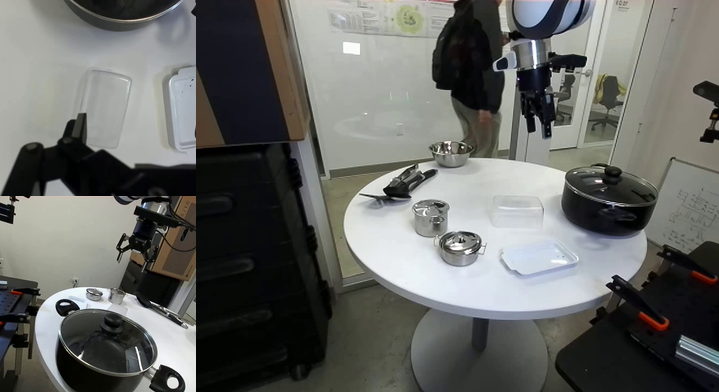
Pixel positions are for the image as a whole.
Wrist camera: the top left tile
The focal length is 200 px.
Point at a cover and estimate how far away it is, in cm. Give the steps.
Position in the image: (106, 107)
Edges: (93, 146), (111, 70)
Size in pixels = √((111 − 93)² + (146 − 70)²) = 78 px
Physical size ≈ 16.3 cm
Distance from the camera = focal length × physical size / size in pixels = 200 × 16.3 / 78 = 41.8 cm
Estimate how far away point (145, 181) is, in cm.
7.7
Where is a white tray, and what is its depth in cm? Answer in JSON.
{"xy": [191, 107], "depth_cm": 42.3}
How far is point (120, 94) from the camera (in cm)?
41.5
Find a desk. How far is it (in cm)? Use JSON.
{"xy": [10, 68], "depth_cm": 40.2}
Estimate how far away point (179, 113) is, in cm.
42.3
